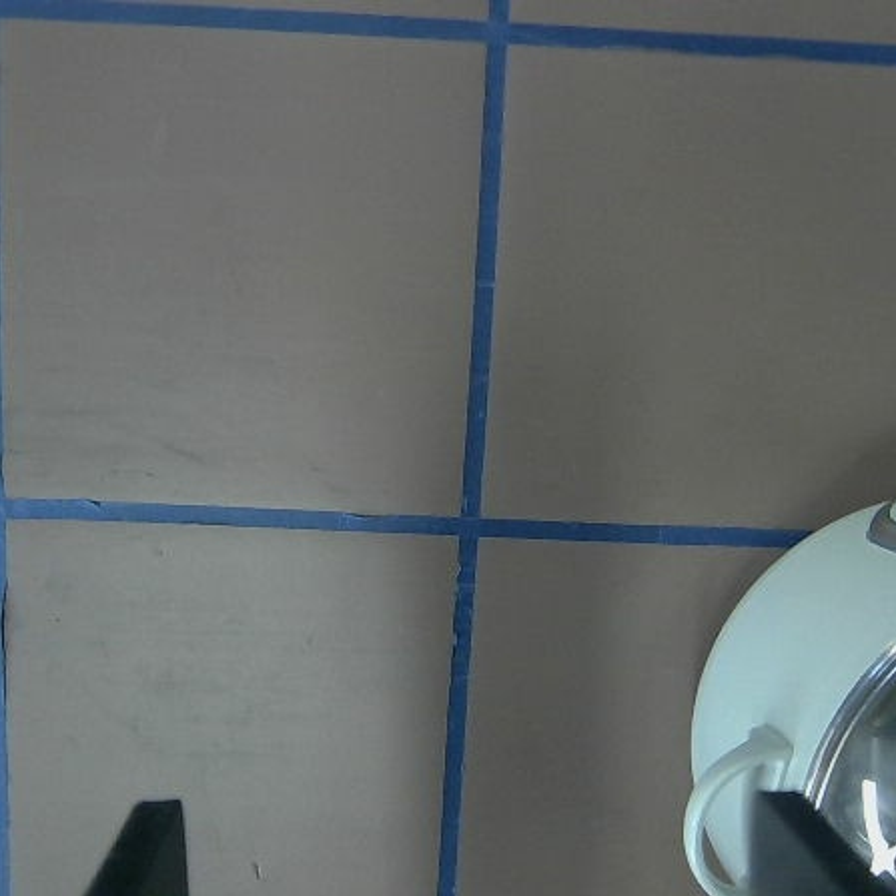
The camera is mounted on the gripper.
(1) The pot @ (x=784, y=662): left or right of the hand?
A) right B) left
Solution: A
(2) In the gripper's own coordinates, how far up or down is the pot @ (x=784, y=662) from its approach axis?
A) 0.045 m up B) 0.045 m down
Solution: B
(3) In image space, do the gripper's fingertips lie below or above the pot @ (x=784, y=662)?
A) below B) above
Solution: A
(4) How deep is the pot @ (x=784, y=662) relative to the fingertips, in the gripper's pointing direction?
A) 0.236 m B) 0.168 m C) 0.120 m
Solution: A
